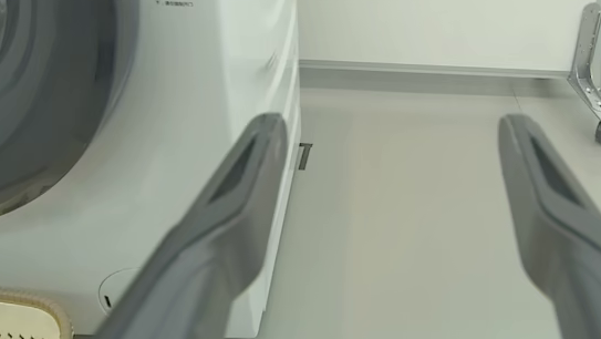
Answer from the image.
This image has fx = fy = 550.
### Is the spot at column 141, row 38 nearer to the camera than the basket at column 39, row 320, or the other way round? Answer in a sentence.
The spot at column 141, row 38 sits closer.

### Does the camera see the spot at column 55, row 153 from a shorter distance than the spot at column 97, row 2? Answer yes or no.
no

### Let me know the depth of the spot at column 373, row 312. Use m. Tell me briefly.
Maybe 0.697 metres.

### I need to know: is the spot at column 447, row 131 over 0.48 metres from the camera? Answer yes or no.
yes

